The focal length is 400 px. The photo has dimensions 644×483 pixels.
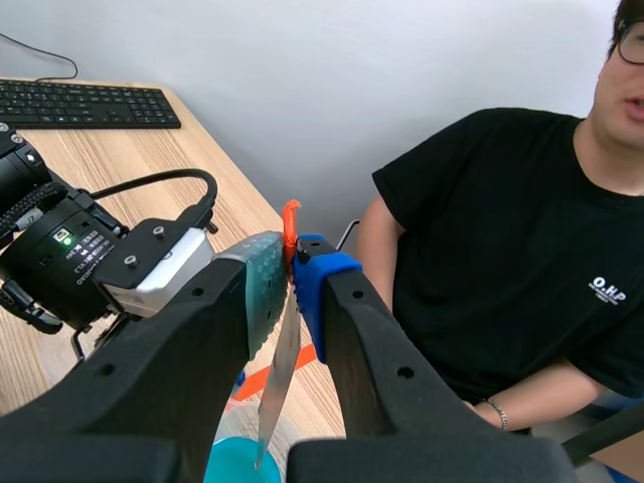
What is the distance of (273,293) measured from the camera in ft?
0.40

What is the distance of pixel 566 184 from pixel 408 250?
0.28 metres

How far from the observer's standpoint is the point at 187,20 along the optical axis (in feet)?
2.41

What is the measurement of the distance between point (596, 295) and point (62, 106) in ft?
2.87

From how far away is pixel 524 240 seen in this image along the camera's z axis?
0.60 meters

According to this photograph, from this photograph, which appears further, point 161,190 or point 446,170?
point 446,170

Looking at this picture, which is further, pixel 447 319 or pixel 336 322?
pixel 447 319

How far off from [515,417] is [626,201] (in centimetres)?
38.3

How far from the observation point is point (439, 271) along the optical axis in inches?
26.73

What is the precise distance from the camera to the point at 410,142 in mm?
886

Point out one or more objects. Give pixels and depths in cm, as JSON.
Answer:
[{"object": "keyboard", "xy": [91, 105], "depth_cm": 65.2}]

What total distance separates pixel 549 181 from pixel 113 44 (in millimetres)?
826

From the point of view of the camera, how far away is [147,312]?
200 mm

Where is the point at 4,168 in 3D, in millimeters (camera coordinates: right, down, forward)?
(-179, -39, 215)

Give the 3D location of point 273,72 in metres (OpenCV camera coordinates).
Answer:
(-0.111, -0.337, 0.793)

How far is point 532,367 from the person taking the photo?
0.66 m

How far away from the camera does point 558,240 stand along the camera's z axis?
58.0cm
